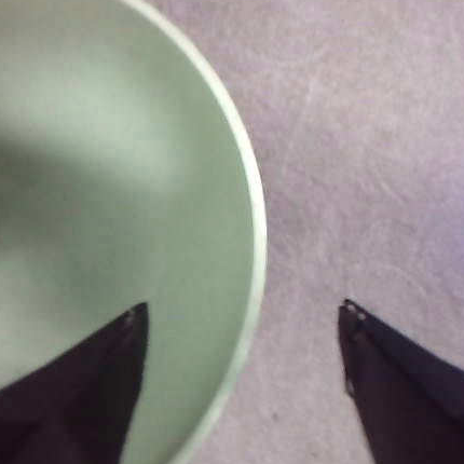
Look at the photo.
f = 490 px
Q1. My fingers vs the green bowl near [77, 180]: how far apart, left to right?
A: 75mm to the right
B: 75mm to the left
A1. B

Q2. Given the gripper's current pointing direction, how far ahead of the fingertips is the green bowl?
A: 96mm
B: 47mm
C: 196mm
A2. A

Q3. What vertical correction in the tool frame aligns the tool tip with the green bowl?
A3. 11mm up.

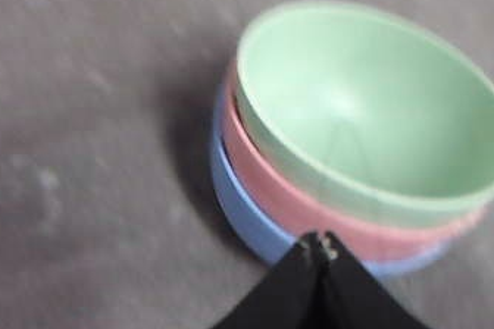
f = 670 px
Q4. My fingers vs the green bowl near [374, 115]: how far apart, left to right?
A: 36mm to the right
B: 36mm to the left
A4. A

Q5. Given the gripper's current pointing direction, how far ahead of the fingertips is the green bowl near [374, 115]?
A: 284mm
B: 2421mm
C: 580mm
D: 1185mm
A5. A

